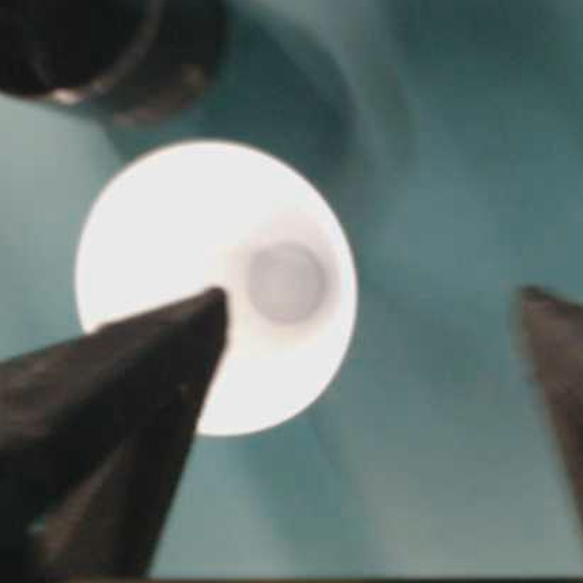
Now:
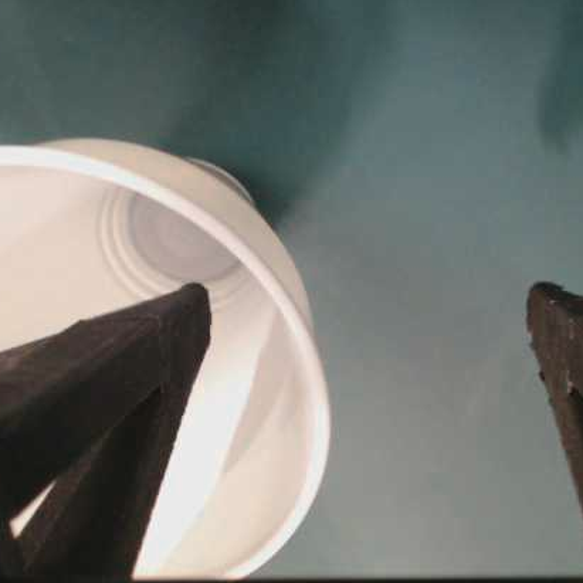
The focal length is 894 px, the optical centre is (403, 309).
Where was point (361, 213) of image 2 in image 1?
[393, 269]
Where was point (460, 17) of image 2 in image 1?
[450, 144]
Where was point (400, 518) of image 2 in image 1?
[425, 508]
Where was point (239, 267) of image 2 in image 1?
[314, 307]
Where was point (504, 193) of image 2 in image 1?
[484, 252]
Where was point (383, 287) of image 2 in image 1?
[408, 320]
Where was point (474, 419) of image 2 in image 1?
[475, 420]
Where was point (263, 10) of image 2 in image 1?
[334, 146]
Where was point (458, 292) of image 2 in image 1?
[458, 322]
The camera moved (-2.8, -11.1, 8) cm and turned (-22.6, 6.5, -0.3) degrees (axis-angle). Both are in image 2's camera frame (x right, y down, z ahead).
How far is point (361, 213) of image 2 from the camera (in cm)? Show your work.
Match in image 1: (393, 269)
Lens distortion: small
Corrected for the turn = (393, 269) rotated by (22.6, -6.5, 0.3) degrees = (284, -114)
Shift in y = -114 - 213 = -327 px
Pixels from centre = -114 - 309 = -423 px
Depth = (focal length × move down - pixels from centre × move ahead) / shift = (894 × (-11.1) - (-423) × 8) / (-327) = (-9923.4 - (-3384)) / (-327) = -6539.4 / (-327) = 20.0 cm
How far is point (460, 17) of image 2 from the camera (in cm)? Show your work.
Match in image 1: (450, 144)
Lens distortion: small
Corrected for the turn = (450, 144) rotated by (22.6, -6.5, 0.3) degrees = (348, -273)
Shift in y = -273 - 17 = -290 px
Pixels from centre = -273 - 309 = -582 px
Depth = (focal length × move down - pixels from centre × move ahead) / shift = (894 × (-11.1) - (-582) × 8) / (-290) = (-9923.4 - (-4656)) / (-290) = -5267.4 / (-290) = 18.2 cm
